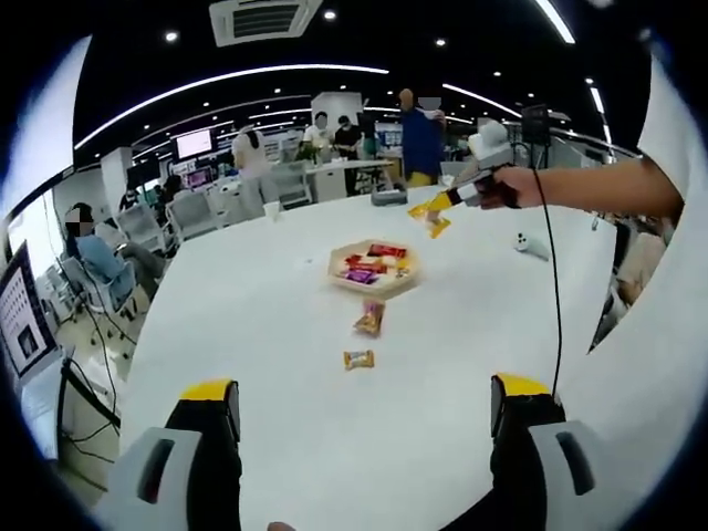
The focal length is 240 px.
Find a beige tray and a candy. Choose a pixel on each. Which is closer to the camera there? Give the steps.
Beige tray: at (382, 290), depth ≈ 43.2 cm
Candy: at (362, 358), depth ≈ 31.5 cm
Depths: 31.5 < 43.2
Closer to the camera: candy
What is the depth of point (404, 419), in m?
0.23
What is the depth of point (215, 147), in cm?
212.8
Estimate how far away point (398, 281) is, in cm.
44.7
